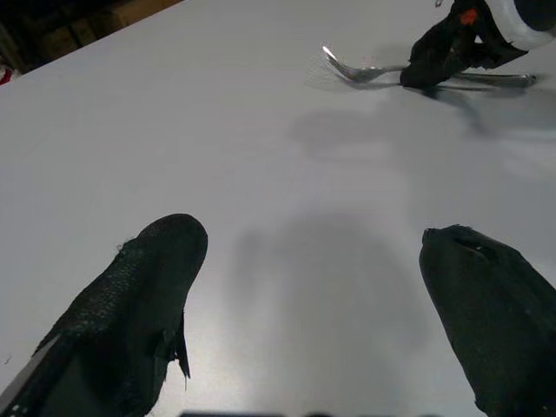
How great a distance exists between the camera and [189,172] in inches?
11.49

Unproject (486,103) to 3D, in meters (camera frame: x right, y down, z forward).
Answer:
(0.173, -0.090, 0.300)

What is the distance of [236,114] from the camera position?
341mm

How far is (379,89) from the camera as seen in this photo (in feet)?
1.097

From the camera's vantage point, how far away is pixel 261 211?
25.1 cm

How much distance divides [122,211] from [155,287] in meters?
0.225

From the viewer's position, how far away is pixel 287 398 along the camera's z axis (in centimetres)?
16.8

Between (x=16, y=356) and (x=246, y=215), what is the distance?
0.158 m

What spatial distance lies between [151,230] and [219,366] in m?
0.125

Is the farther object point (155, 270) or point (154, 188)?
point (154, 188)

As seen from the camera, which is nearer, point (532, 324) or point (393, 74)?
point (532, 324)

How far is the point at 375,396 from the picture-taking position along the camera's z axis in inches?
6.40

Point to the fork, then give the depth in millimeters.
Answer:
(366, 72), 357 millimeters

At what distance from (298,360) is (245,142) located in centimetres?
19.0

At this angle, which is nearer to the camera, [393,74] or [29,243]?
[29,243]

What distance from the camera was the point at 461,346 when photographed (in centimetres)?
8.4

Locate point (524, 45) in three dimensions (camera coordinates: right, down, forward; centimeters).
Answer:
(15.8, -10.7, 23.1)

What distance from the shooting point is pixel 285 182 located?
268 millimetres
